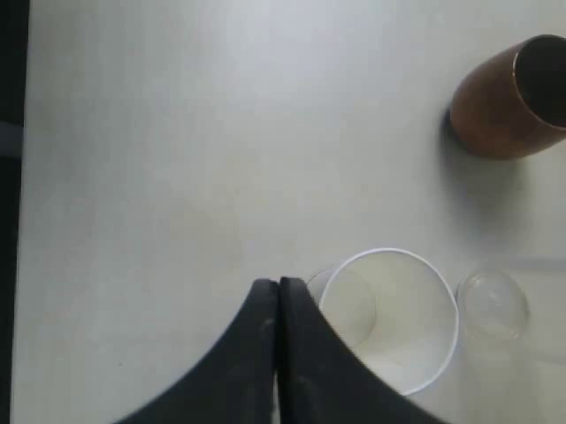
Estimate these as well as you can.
[request] Need to align with the reddish-brown wooden cup @ column 508, row 98: what's my horizontal and vertical correction?
[reply] 14.6 centimeters right; 3.1 centimeters up.
[request] Distance of the bottle @ column 493, row 305 from the gripper fingertips?
[reply] 26.3 centimeters.
[request] How far in the gripper's pointing direction does the reddish-brown wooden cup @ column 508, row 98 lie beyond the fingertips?
[reply] 17.9 centimeters.
